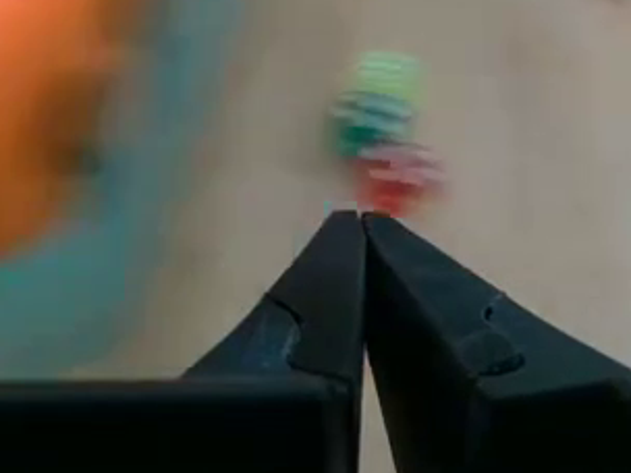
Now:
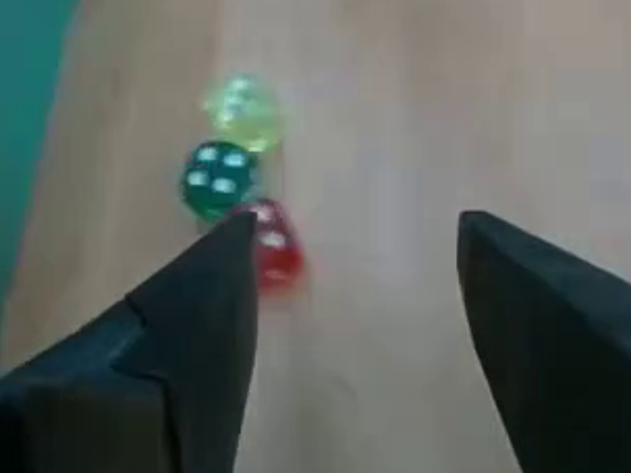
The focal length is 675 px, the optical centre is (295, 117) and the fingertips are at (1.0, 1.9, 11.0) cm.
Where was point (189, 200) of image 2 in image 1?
[343, 136]
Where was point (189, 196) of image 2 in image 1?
[344, 133]
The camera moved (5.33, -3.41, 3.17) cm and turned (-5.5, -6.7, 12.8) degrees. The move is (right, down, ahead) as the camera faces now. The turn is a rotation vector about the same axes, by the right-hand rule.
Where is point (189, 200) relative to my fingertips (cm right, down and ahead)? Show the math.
In image 1: (343, 136)
Lens distortion: small
Corrected for the turn = (343, 136) rotated by (5.5, 6.7, -12.8) degrees = (419, 51)
Shift in x = 419 - 189 = 230 px
Pixels from centre = 419 - 295 = 124 px
Depth = (focal length * move right - pixels from centre * move ahead) / shift = (675 * 5.33 - 124 * 3.17) / 230 = (3597.75 - 393.08) / 230 = 3204.67 / 230 = 13.9 cm
Right of the camera = (x - centre x) * depth / focal length = (189 - 295) * 13.9 / 675 = -2.2 cm
Down from the camera = (y - centre y) * depth / focal length = (200 - 117) * 13.9 / 675 = 1.7 cm
From the fingertips = (right, down, depth) - fingertips = (-2.2, 1.7, 13.9) - (1.0, 1.9, 11.0) = (-3.2, -0.2, 2.9) cm
Between the fingers? no
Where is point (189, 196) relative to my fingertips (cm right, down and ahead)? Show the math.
In image 1: (344, 133)
Lens distortion: small
Corrected for the turn = (344, 133) rotated by (5.5, 6.7, -12.8) degrees = (419, 48)
Shift in x = 419 - 189 = 230 px
Pixels from centre = 419 - 295 = 124 px
Depth = (focal length * move right - pixels from centre * move ahead) / shift = (675 * 5.33 - 124 * 3.17) / 230 = (3597.75 - 393.08) / 230 = 3204.67 / 230 = 13.9 cm
Right of the camera = (x - centre x) * depth / focal length = (189 - 295) * 13.9 / 675 = -2.2 cm
Down from the camera = (y - centre y) * depth / focal length = (196 - 117) * 13.9 / 675 = 1.6 cm
From the fingertips = (right, down, depth) - fingertips = (-2.2, 1.6, 13.9) - (1.0, 1.9, 11.0) = (-3.2, -0.3, 2.9) cm
Between the fingers? no
